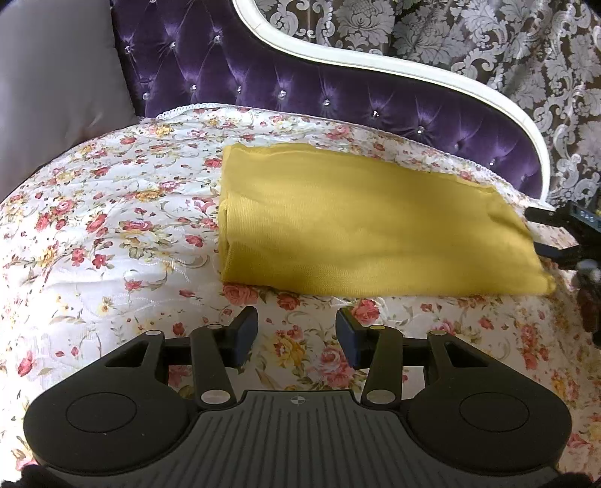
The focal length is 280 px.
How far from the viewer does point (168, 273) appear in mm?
164

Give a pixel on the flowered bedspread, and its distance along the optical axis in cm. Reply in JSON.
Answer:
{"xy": [113, 225], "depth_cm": 18.9}

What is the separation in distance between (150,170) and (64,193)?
0.117 metres

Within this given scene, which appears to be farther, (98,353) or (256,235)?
(256,235)

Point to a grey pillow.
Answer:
[56,86]

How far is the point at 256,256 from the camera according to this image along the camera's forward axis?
19.0cm

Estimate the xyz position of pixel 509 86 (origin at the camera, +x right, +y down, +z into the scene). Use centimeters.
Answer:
(50.3, -38.9, 42.6)

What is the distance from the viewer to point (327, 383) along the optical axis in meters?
0.142

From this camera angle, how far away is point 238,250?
0.188m

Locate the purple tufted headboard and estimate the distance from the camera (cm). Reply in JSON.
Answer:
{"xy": [263, 79], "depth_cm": 49.7}

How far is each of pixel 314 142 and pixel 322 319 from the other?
1.057 ft

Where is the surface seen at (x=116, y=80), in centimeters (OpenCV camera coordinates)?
(-31.7, -30.0, 34.6)

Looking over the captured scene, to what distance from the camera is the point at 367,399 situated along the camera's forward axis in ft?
0.197

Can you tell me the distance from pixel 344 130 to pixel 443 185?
0.202 metres

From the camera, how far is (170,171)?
0.301 meters

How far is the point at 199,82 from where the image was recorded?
49.1 cm

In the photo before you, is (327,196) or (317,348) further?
(327,196)

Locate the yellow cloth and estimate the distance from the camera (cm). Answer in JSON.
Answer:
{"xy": [361, 222], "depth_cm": 25.7}

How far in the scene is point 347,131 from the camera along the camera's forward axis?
468mm

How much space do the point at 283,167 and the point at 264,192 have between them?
6.3cm

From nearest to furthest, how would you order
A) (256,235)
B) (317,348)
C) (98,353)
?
(98,353) < (317,348) < (256,235)
